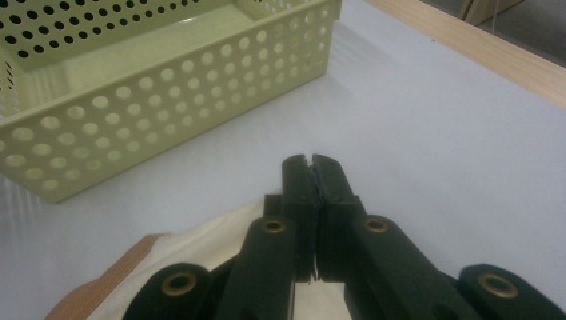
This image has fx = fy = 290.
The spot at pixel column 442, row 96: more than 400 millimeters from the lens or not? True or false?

false

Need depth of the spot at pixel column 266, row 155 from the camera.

The spot at pixel column 266, row 155 sits about 23.9 centimeters away.

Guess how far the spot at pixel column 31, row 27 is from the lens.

About 29.6 centimeters from the camera.

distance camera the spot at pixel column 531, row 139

About 23.5 centimeters.

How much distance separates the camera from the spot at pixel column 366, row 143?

The depth is 24.1 centimeters.

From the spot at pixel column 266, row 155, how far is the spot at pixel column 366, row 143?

roughly 8.4 centimeters

